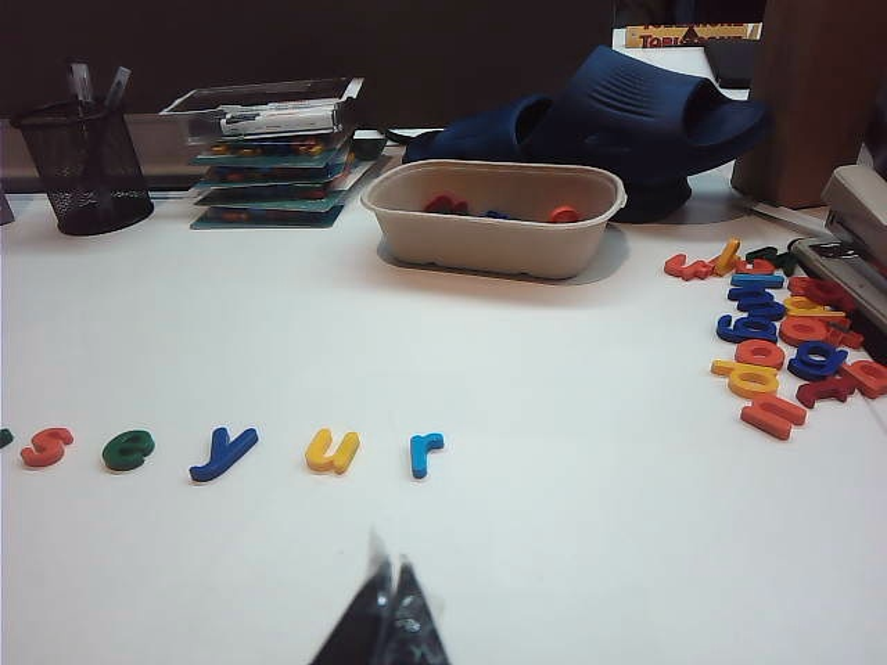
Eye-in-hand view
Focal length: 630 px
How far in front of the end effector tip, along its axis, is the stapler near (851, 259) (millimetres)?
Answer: 322 millimeters
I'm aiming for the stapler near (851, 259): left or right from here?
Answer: right
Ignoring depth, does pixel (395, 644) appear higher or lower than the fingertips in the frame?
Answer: lower
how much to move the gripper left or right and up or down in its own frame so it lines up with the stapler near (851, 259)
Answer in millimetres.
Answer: 265 millimeters to the right; 96 millimeters down
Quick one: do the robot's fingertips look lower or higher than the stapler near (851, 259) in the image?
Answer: lower
